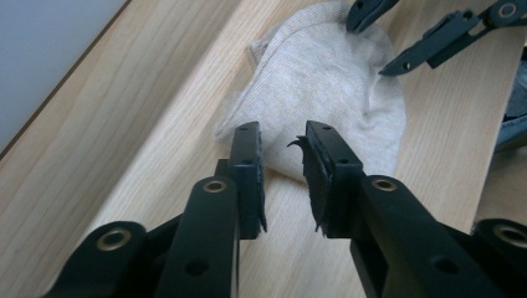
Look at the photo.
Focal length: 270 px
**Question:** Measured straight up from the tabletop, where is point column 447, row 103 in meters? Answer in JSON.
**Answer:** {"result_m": 0.00}

